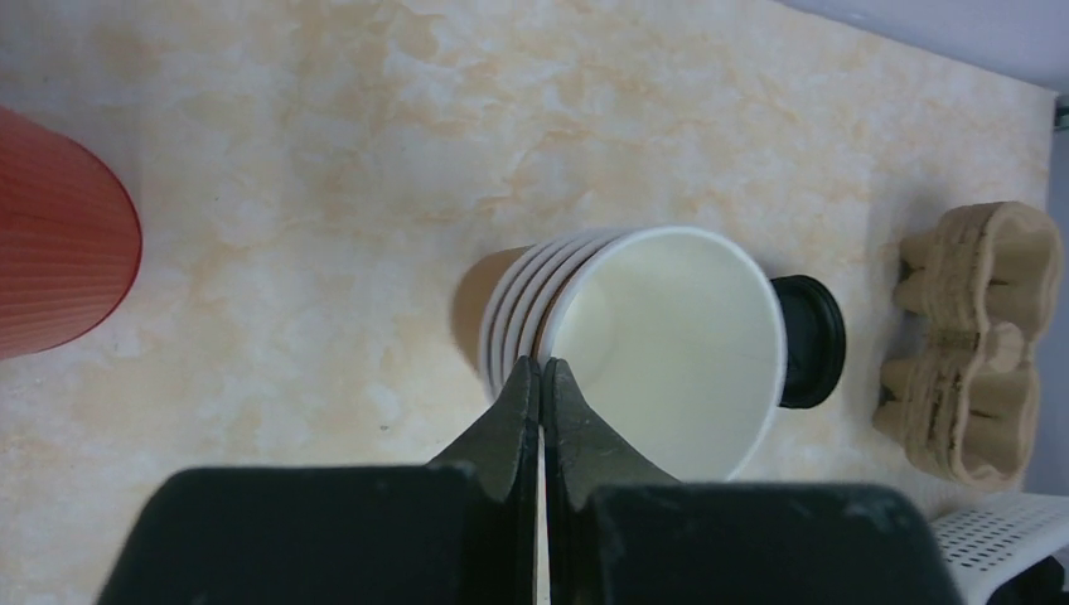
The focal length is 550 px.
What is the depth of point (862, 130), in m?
0.45
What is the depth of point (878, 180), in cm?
45.5
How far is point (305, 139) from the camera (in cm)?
28.7
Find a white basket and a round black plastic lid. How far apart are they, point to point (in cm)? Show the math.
White basket: at (1004, 535), depth ≈ 42.6 cm
Round black plastic lid: at (814, 327), depth ≈ 39.9 cm
Gap across the image ≈ 23.4 cm
Depth gap = 42.6 − 39.9 = 2.7 cm
Total distance = √(gap across the image² + depth gap²) = √(23.4² + 2.7²) = 23.6 cm
